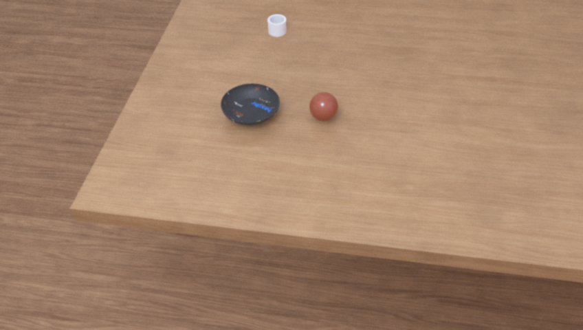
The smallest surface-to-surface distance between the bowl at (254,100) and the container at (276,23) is 16 cm.
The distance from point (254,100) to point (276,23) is 21 cm.
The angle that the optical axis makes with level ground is 48 degrees.
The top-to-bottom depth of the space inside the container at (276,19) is 2 cm.
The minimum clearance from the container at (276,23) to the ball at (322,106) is 20 cm.
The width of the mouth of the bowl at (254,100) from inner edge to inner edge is 9 cm.
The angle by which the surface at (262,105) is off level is 1 degree.
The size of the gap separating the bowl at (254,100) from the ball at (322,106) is 4 cm.
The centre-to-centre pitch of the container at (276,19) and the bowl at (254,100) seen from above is 22 cm.
